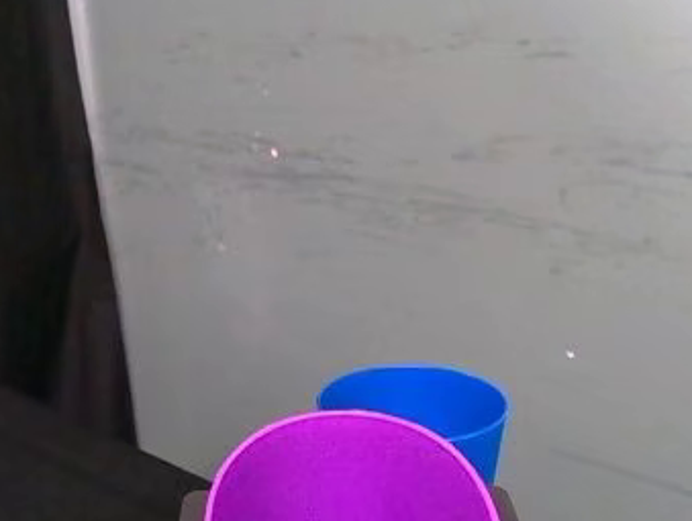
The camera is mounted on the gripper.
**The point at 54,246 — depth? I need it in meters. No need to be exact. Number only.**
0.98

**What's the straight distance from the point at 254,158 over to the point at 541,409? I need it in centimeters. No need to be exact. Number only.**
38

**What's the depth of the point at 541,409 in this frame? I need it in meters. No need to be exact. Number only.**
0.70

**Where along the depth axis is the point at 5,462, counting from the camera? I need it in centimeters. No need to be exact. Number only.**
58

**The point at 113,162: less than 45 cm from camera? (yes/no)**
No

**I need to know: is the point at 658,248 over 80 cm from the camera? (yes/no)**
No

